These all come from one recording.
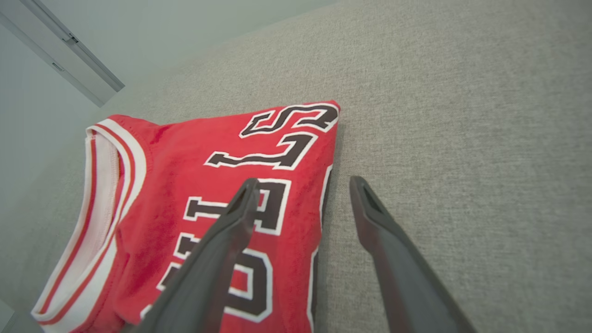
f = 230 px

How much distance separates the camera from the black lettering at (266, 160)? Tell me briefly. Maybe 5.1 inches.
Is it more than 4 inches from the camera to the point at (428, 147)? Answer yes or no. Yes.
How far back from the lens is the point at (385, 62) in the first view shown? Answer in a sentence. The camera is 7.1 inches from the point at (385, 62) in the first view shown.
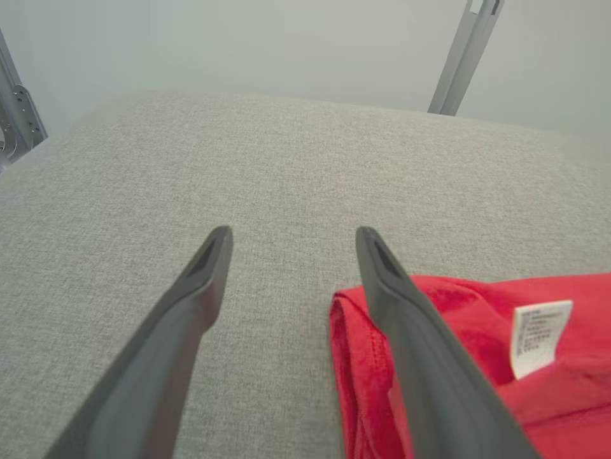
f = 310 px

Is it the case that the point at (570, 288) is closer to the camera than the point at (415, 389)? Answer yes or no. No.
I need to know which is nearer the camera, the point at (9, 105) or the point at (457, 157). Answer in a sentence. The closer one is the point at (457, 157).
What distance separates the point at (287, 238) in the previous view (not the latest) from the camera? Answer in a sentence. I'd say 4.1 inches.
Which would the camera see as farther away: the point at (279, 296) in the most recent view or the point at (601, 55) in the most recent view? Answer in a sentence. The point at (601, 55) in the most recent view, it's more distant.
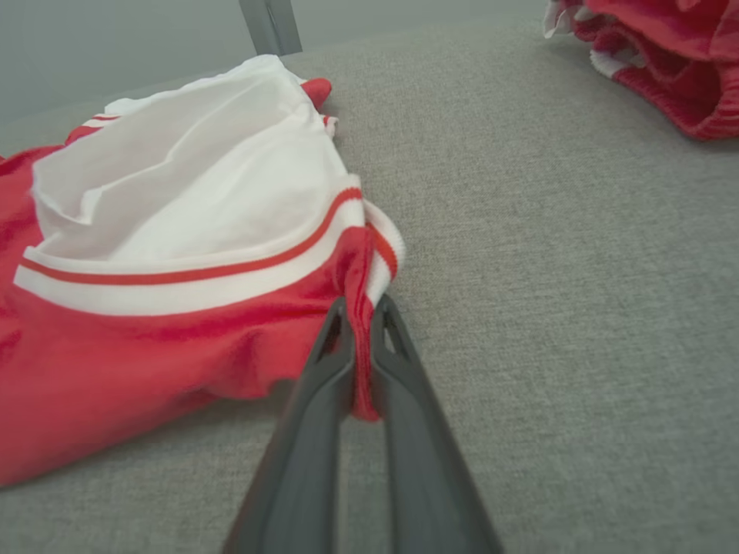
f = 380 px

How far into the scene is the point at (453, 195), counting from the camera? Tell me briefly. About 6.6 inches.
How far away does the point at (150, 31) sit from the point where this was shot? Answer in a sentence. It's roughly 22.1 inches from the lens.
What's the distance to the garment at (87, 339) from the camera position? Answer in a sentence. It's roughly 5.0 inches from the lens.
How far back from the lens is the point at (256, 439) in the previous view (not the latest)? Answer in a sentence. The depth is 5.4 inches.
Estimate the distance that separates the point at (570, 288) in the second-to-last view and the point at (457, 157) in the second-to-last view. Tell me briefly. Close to 6.5 inches.
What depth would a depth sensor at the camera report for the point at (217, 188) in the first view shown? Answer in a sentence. Its depth is about 5.2 inches.
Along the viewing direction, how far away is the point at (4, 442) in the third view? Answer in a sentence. It's about 4.4 inches away.
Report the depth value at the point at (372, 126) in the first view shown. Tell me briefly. About 5.9 inches from the camera.
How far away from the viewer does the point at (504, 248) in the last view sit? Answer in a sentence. The depth is 5.8 inches.
